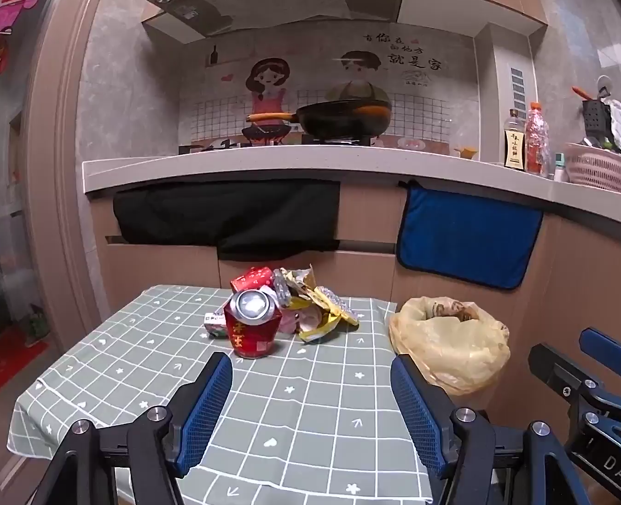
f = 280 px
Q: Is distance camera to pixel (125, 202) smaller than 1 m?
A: yes
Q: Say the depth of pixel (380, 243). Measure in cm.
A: approximately 63.7 cm
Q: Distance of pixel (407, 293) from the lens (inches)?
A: approximately 25.6 in
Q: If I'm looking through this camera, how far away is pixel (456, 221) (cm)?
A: approximately 58.0 cm
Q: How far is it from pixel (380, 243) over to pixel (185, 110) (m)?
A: approximately 1.150 m
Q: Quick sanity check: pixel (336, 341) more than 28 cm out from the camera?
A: yes
